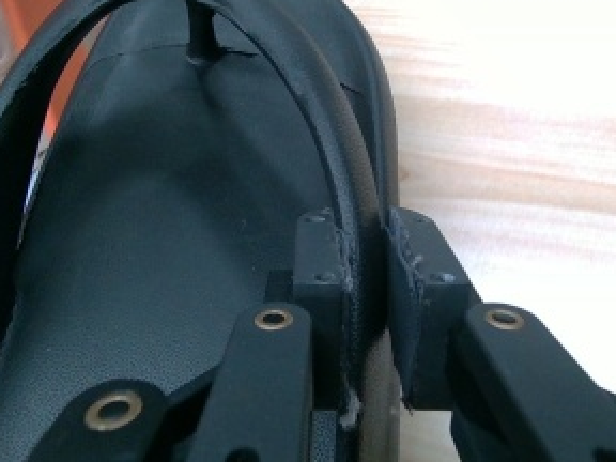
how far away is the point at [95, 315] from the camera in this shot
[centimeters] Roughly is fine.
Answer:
17 cm.
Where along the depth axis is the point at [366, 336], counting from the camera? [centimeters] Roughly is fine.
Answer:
Close to 9 cm.
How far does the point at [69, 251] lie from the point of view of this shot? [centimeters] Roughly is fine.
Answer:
About 18 cm.
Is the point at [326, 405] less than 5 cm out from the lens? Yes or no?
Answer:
No.
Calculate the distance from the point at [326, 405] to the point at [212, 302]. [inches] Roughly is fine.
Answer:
Estimated: 3 in.
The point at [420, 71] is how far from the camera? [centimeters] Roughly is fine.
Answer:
22 cm from the camera.
